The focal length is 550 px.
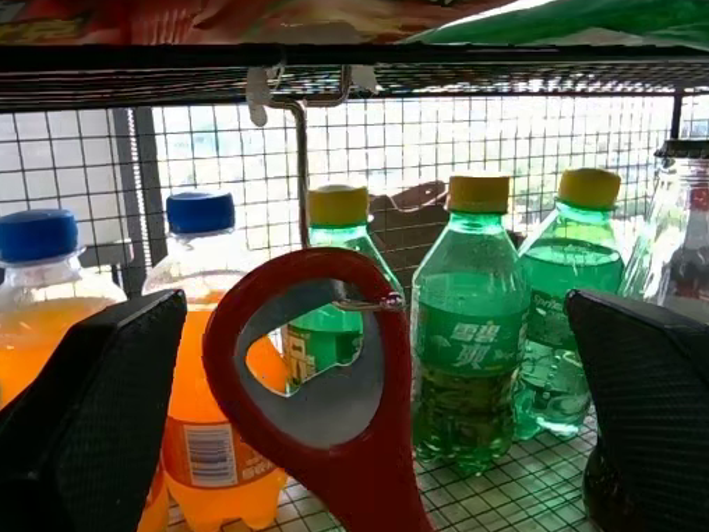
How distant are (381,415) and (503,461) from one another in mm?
212

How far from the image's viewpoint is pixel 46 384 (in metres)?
0.064

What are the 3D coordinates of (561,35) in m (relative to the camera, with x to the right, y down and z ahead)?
(0.045, -0.050, 0.121)

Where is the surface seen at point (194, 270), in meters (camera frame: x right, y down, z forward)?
(-0.069, 0.002, 0.235)

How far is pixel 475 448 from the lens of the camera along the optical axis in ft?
0.996

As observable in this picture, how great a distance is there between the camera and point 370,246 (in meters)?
0.268

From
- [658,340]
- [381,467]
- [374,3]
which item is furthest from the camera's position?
[381,467]

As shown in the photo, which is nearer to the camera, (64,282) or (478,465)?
(64,282)

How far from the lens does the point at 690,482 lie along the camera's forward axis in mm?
70

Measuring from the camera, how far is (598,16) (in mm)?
117

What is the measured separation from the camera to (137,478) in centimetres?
7.5

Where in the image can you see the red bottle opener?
(330, 407)

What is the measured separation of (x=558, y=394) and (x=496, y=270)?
0.320ft

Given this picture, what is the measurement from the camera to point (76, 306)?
0.688ft

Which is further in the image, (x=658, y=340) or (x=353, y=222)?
(x=353, y=222)

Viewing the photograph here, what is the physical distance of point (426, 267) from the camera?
29.5cm

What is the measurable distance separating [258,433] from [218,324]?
28 mm

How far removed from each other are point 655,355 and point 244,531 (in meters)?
0.237
